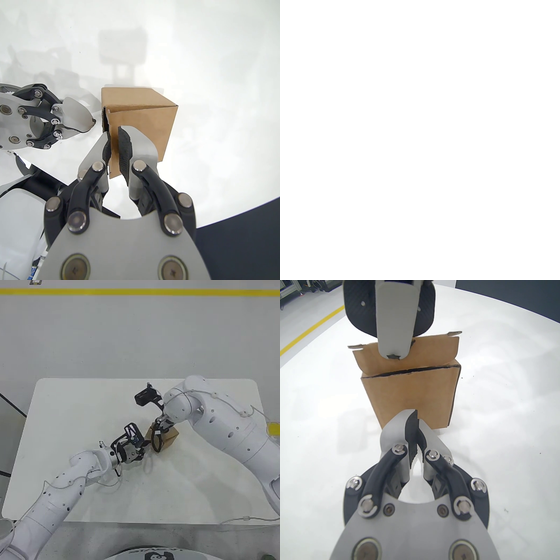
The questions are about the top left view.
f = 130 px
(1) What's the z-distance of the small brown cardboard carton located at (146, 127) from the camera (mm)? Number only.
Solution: 135
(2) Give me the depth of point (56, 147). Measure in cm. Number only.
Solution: 27.4
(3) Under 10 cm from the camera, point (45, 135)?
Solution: no
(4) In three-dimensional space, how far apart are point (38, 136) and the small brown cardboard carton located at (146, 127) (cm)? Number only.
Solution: 13.6
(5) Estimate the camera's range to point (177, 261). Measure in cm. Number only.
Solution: 5.6
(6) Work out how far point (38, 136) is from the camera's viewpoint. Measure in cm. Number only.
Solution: 14.7
